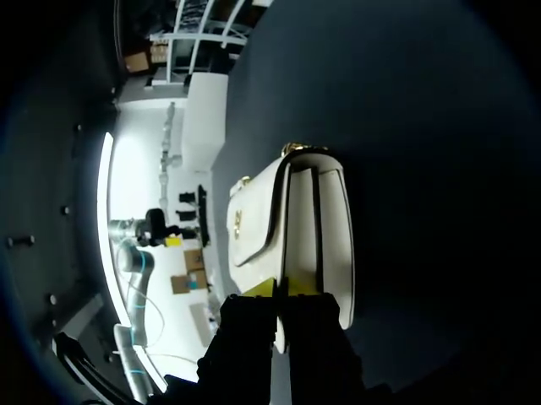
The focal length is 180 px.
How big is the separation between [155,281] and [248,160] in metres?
2.983

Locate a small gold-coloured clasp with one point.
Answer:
(238, 220)

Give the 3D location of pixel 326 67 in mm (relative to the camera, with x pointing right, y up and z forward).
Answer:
(49, 147, 138)

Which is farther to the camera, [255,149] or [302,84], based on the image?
[255,149]

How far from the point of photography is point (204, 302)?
2.596m

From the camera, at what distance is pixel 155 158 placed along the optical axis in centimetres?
241.9

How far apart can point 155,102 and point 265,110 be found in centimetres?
359.6

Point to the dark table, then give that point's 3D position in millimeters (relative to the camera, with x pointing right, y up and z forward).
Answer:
(414, 126), at (86, 53, 80)

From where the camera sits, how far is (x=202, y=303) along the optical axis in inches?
101.64

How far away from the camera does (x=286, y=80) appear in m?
0.203

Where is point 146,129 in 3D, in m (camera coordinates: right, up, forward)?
(-2.383, 1.456, 2.336)

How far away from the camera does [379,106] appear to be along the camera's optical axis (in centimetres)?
10.1

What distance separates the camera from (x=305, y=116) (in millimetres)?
178

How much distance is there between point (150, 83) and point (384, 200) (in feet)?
13.317

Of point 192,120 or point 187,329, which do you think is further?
point 187,329

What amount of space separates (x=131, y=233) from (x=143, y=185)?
102.10 inches

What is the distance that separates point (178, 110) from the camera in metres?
2.666

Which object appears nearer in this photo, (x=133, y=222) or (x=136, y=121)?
(x=133, y=222)

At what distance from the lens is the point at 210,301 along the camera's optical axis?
2.285m
